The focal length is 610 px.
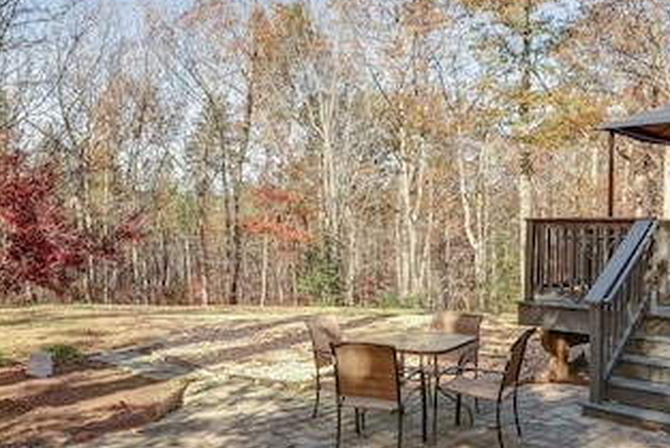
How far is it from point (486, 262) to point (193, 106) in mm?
11552

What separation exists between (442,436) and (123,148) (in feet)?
62.3

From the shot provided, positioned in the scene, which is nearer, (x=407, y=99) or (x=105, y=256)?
(x=105, y=256)

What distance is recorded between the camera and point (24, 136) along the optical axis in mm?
18171

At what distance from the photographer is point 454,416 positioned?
18.1 ft

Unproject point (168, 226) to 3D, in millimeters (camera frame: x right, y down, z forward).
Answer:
(-7314, 115, 25908)

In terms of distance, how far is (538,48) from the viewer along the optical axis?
50.3 feet

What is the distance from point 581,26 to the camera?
15385mm

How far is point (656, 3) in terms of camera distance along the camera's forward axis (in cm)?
1583

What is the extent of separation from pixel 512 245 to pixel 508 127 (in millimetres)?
4046

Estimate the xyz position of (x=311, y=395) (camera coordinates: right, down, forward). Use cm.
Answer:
(-27, 177, 622)

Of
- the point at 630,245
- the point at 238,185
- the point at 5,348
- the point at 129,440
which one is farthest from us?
the point at 238,185

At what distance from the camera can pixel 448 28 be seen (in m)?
16.8

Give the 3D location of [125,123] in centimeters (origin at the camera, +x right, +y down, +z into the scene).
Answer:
(-756, -357, 2139)

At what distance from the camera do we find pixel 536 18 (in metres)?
15.1

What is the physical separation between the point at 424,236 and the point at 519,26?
9.85m

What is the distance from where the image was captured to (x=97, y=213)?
2073 centimetres

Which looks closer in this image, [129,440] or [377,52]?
[129,440]

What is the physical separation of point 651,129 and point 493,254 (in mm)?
11589

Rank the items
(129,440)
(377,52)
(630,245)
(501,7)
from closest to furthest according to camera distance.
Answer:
(129,440) → (630,245) → (501,7) → (377,52)

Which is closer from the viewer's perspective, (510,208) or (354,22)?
(354,22)

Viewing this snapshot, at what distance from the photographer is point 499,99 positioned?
15.3 m

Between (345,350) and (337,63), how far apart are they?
49.1 feet
